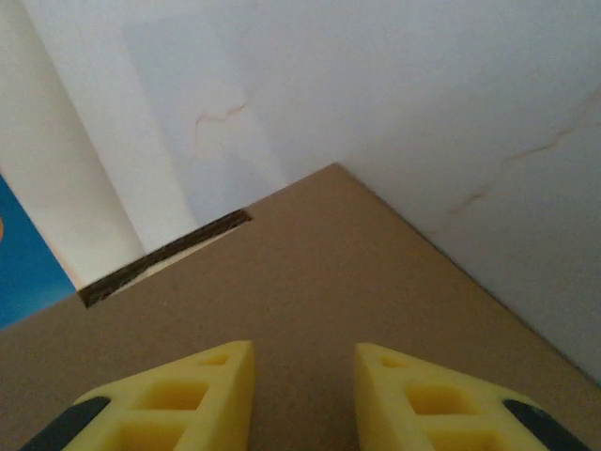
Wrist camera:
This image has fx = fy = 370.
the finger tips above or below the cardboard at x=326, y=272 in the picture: below
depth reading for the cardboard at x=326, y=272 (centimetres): 12.5
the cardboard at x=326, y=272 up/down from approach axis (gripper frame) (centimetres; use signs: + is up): 0.2
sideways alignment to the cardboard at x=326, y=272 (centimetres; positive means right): 0.8
